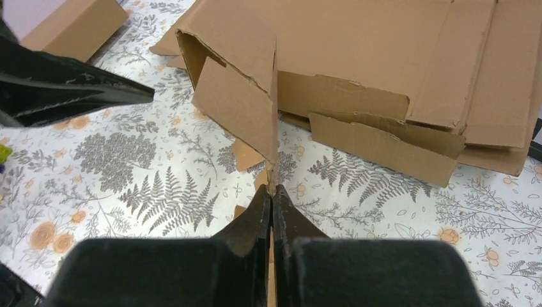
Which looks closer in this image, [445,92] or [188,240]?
[188,240]

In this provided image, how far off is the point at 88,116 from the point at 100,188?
0.531 ft

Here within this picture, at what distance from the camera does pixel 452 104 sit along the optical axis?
1.185 feet

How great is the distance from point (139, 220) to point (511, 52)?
0.57 metres

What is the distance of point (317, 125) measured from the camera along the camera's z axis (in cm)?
36.8

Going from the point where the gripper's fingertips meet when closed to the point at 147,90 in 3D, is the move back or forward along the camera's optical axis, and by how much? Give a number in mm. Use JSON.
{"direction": "forward", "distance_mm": 45}

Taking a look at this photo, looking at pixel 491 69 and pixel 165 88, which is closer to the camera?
pixel 491 69

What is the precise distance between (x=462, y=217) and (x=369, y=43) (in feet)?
0.98

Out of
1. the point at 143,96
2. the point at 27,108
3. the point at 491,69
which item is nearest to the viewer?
the point at 27,108

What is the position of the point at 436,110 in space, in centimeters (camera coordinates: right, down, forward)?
(21.7, -6.1, 36.4)

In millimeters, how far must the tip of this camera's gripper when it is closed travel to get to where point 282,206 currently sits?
42

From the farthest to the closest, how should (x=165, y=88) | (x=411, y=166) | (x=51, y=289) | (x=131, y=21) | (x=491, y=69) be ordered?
(x=131, y=21), (x=165, y=88), (x=491, y=69), (x=411, y=166), (x=51, y=289)

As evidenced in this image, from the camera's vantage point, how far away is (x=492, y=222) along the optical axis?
318 mm

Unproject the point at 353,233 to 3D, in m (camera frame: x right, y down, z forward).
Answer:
(0.098, 0.094, 0.338)

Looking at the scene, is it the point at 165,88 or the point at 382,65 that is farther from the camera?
the point at 165,88

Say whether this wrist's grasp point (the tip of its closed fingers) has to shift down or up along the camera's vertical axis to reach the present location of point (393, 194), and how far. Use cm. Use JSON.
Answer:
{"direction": "down", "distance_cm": 3.0}

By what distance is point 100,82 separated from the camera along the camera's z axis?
0.16 meters

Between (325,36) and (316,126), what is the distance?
8.20 inches

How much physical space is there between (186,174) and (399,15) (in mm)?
447

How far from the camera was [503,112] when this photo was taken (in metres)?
0.33

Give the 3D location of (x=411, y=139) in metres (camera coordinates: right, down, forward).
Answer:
(0.154, -0.019, 0.307)

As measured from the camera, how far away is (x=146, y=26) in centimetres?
60.7

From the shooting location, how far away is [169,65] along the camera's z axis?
48.6cm

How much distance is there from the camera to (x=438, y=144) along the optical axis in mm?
297

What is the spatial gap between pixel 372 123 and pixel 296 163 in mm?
120

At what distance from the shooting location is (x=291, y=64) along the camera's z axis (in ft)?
1.54

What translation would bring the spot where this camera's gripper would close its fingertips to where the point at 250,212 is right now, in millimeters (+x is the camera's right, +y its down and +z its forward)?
(-8, 2, -47)
